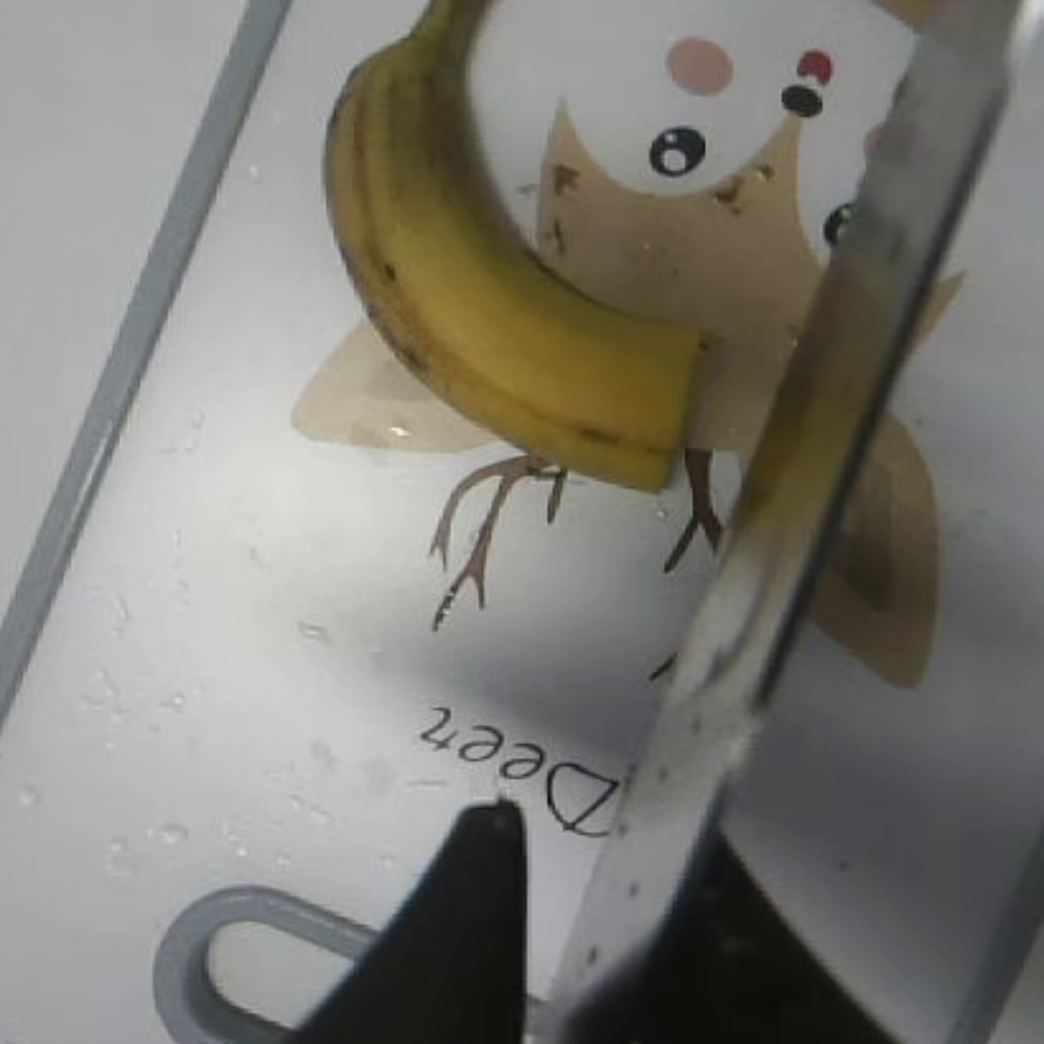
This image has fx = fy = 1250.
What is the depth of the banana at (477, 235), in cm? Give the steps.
Physical size ≈ 9.5 cm
Opposite edges: (367, 59), (636, 488)
Size in pixels = √((636 − 367)² + (488 − 59)²) = 506 px
Depth = focal length × physical size / size in pixels = 1250 × 9.5 / 506 = 23.5 cm
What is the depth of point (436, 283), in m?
0.227
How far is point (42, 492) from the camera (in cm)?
26.4
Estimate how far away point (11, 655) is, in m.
0.264
